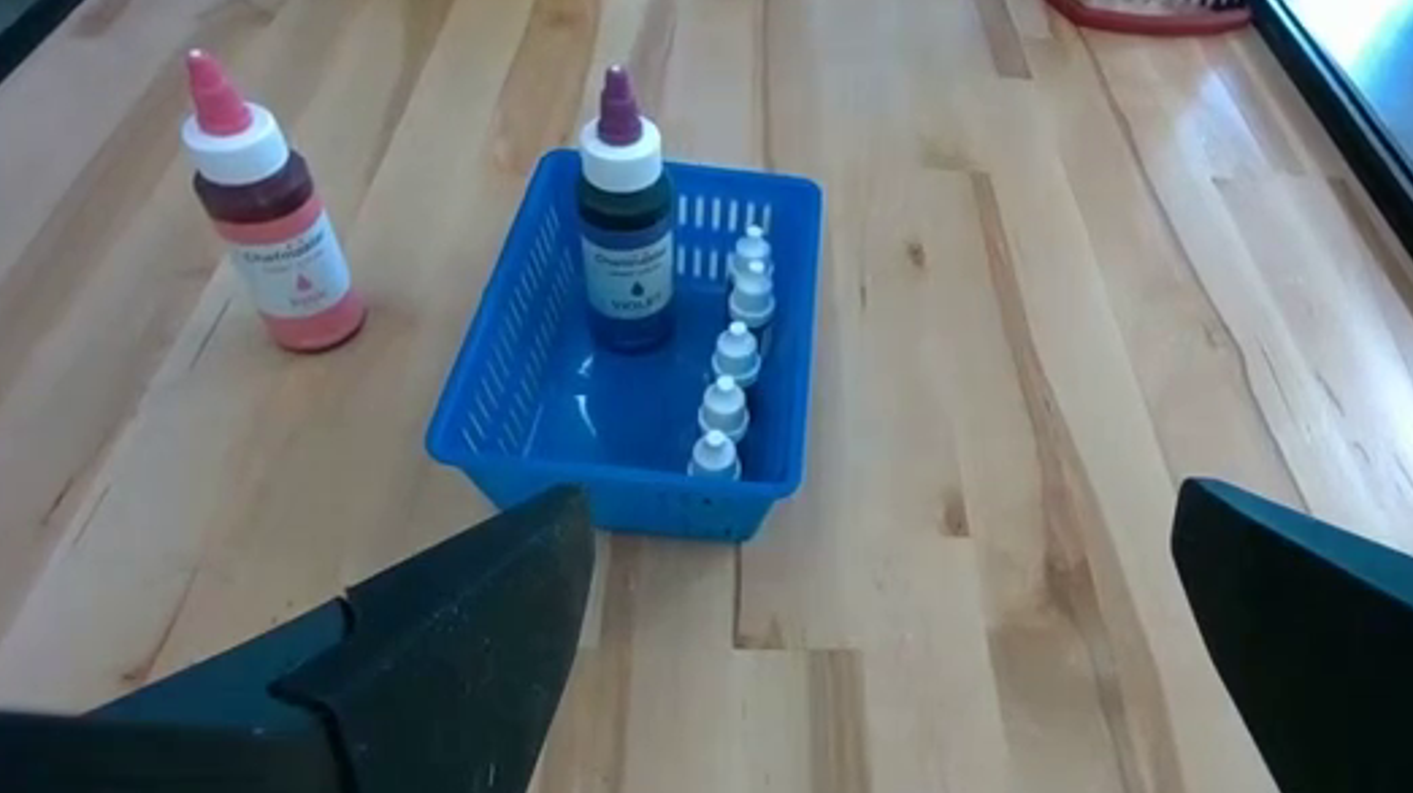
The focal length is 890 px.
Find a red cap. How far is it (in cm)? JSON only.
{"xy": [223, 112], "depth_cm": 27.7}
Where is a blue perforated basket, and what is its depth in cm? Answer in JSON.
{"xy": [561, 412], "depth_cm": 34.2}
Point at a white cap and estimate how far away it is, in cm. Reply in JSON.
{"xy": [753, 285], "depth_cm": 33.9}
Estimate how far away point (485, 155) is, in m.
0.44
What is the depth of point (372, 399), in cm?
33.8
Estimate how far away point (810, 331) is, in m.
0.31
